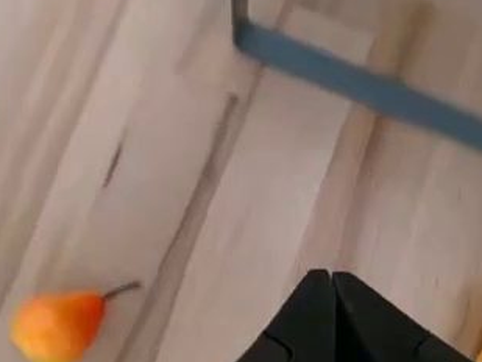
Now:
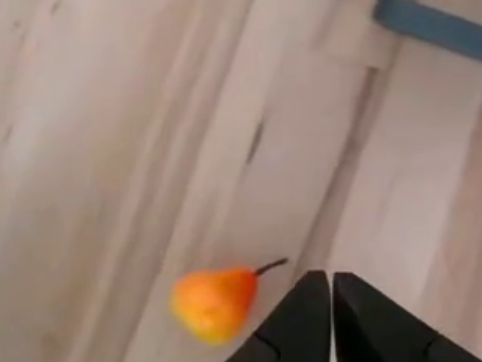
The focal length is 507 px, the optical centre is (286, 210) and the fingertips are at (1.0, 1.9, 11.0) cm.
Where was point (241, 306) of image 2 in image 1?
[88, 331]
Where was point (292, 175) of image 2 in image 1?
[149, 199]
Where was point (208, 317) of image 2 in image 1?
[55, 342]
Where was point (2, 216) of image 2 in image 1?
out of view
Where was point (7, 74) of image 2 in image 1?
out of view
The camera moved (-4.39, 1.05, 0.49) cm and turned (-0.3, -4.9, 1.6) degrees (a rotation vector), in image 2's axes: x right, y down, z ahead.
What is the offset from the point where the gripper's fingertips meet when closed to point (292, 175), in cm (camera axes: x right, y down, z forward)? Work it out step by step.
Same point in image 1: (149, 199)
Lens distortion: small
With the camera's turn undone = (149, 199) rotated by (0.3, 4.9, -1.6) degrees = (194, 200)
Disparity in x = 194 - 292 = -98 px
Pixels from centre = 194 - 286 = -92 px
Depth = (focal length · move right - pixels from centre · move ahead) / disparity = (507 · (-4.39) - (-92) · 0.49) / (-98) = (-2225.73 - (-45.08)) / (-98) = -2180.65 / (-98) = 22.3 cm
Right of the camera = (x - centre x) · depth / focal length = (292 - 286) · 22.3 / 507 = 0.3 cm
Down from the camera = (y - centre y) · depth / focal length = (175 - 210) · 22.3 / 507 = -1.5 cm
Offset = (right, down, depth) - fingertips = (0.3, -1.5, 22.3) - (1.0, 1.9, 11.0) = (-0.7, -3.4, 11.3) cm
Is that point where the fingertips would close? no
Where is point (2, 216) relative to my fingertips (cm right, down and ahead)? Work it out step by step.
Same point in image 1: out of view, so can't triangulate
Depth by eye ≈ 22.0 cm
Right of the camera ≈ -12.5 cm
Down from the camera ≈ 0.2 cm
Offset = (right, down, depth) - fingertips = (-12.5, 0.2, 22.0) - (1.0, 1.9, 11.0) = (-13.5, -1.7, 11.0) cm
Is that point where the fingertips would close? no
